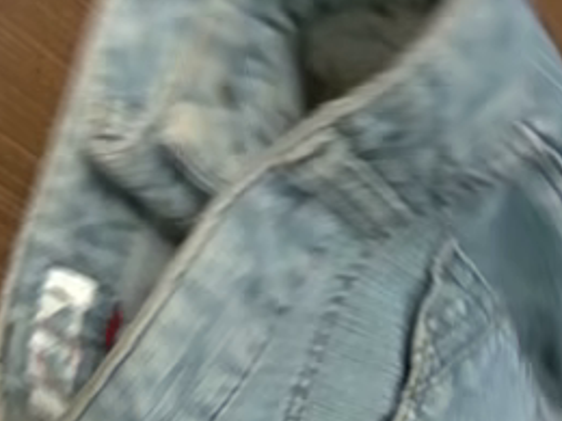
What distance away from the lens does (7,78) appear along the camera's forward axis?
21.0 cm

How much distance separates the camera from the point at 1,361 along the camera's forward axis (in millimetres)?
204

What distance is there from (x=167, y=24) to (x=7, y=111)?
62 millimetres

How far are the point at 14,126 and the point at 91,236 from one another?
4.2 centimetres

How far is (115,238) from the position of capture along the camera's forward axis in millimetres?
220

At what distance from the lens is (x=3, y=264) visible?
0.21 metres

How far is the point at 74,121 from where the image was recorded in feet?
0.72

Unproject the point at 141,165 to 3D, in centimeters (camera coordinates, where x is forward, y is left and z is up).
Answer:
(22.2, 4.5, 1.4)

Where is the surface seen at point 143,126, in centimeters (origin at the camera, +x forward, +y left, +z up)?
(22.6, 4.5, 2.7)

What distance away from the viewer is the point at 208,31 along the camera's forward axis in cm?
24.5

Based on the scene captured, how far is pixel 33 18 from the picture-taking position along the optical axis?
21.5 cm

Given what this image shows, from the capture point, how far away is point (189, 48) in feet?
0.79

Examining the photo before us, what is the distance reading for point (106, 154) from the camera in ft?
0.72

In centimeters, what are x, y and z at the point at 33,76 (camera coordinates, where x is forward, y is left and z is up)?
(21.5, 7.8, 4.2)
